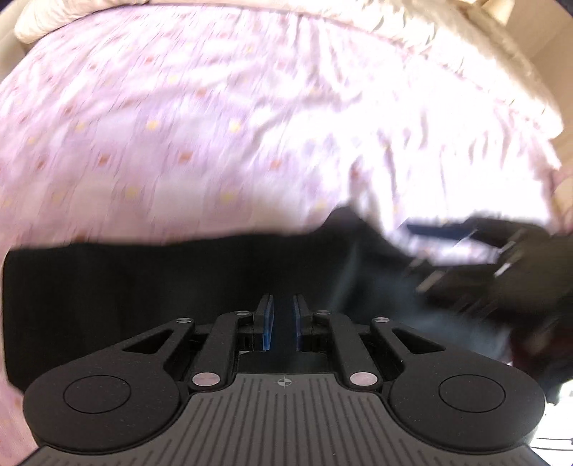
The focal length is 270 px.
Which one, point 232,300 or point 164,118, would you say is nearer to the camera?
point 232,300

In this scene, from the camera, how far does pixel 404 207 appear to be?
0.997 feet

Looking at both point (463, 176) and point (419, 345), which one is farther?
point (463, 176)

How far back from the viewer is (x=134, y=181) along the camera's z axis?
23.4 cm

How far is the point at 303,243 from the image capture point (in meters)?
0.24

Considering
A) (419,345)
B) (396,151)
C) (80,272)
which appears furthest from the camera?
(396,151)

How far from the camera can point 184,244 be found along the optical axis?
0.736 ft

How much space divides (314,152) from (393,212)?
0.12 m

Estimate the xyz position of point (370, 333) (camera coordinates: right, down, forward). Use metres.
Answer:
(0.031, 0.033, 0.088)

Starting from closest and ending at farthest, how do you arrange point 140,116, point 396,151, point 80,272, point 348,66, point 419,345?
point 419,345, point 80,272, point 140,116, point 396,151, point 348,66

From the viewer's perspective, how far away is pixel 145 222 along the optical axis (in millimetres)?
226

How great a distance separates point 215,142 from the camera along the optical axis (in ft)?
0.88

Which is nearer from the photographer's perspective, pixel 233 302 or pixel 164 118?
pixel 233 302

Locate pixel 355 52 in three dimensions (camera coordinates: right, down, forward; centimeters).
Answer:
(13.3, -34.9, 39.8)

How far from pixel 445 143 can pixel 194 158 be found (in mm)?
398

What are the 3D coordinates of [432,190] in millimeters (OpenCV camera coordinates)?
(205, -68, 328)

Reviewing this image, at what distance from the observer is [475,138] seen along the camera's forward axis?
0.42m

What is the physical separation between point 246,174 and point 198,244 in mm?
89

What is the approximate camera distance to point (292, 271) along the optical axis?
0.762 ft

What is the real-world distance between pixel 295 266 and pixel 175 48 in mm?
367

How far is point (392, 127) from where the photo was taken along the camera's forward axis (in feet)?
1.13

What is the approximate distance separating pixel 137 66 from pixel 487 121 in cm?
75.2

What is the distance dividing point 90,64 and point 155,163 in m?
0.26
